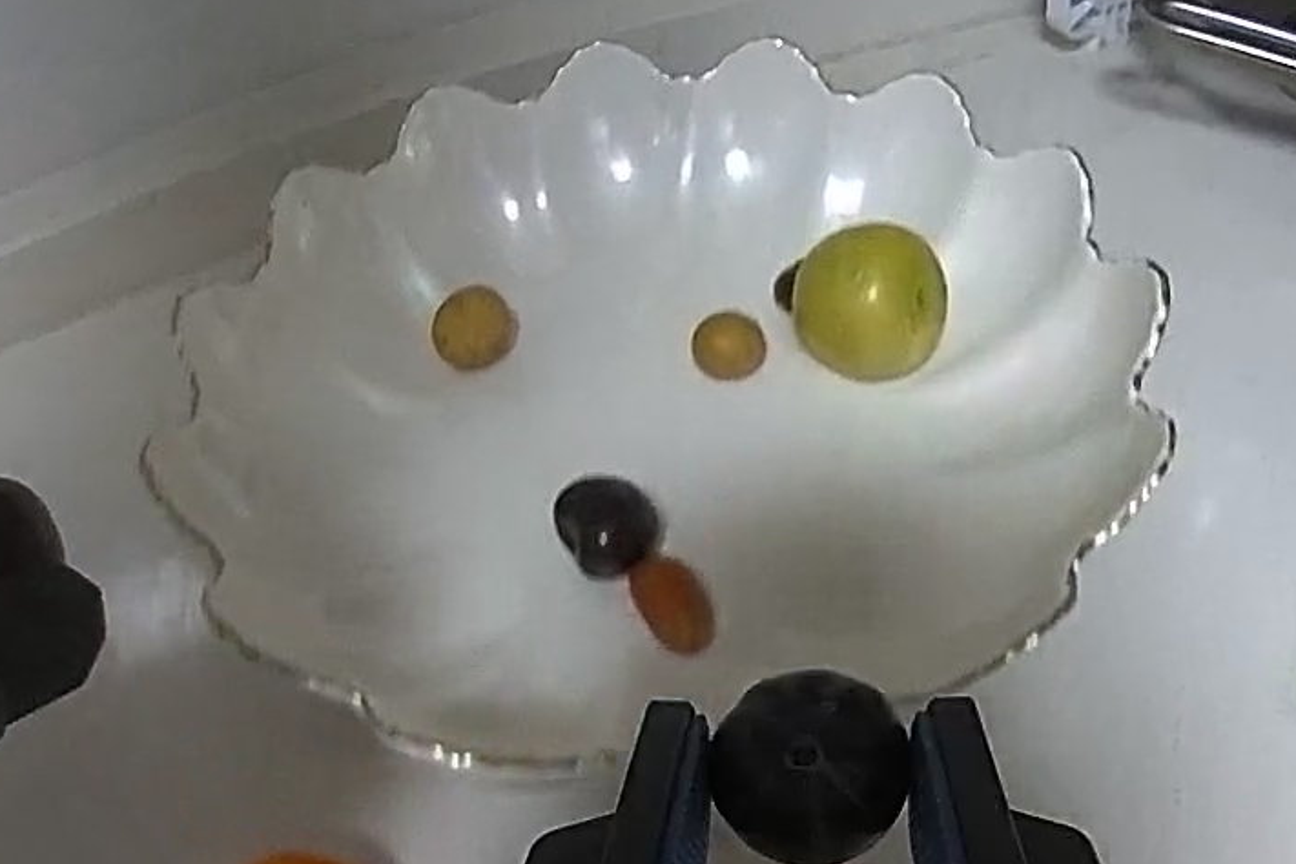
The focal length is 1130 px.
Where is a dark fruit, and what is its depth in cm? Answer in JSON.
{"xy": [815, 751], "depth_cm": 11.5}
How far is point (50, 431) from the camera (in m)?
0.360
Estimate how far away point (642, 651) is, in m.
0.291
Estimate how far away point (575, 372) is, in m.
0.364
